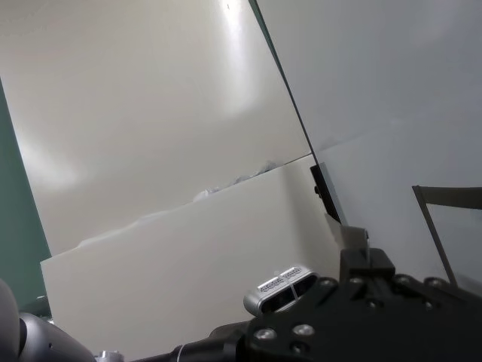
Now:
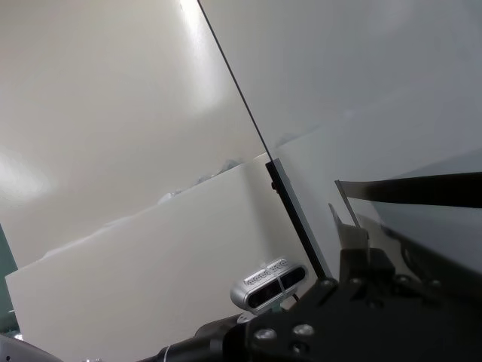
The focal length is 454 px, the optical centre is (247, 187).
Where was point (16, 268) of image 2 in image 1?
[50, 256]
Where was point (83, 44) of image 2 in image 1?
[129, 39]
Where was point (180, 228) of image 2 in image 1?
[215, 227]
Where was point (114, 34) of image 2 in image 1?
[160, 30]
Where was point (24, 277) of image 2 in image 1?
[58, 264]
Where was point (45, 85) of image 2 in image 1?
[90, 77]
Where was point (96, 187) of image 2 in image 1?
[133, 180]
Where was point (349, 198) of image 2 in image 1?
[428, 205]
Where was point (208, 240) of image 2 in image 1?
[243, 241]
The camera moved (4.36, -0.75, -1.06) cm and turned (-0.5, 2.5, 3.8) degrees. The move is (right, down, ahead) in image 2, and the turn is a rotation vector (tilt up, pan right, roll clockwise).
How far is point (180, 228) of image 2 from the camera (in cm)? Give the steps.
Same point in image 1: (215, 227)
Lens distortion: small
Corrected for the turn = (215, 227) rotated by (0.5, -2.5, -3.8) degrees = (198, 226)
Disparity in x = 198 - 180 = 18 px
Pixels from centre = 198 - 247 = -49 px
Depth = (focal length * move right - pixels from centre * move ahead) / disparity = (454 * 4.36 - (-49) * (-1.06)) / 18 = (1979.44 - 51.94) / 18 = 1927.5 / 18 = 107.1 cm
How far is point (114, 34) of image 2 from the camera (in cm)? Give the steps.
Same point in image 1: (160, 30)
Lens distortion: small
Corrected for the turn = (160, 30) rotated by (0.5, -2.5, -3.8) degrees = (128, 31)
Disparity in x = 128 - 114 = 14 px
Pixels from centre = 128 - 247 = -119 px
Depth = (focal length * move right - pixels from centre * move ahead) / disparity = (454 * 4.36 - (-119) * (-1.06)) / 14 = (1979.44 - 126.14) / 14 = 1853.3 / 14 = 132.4 cm
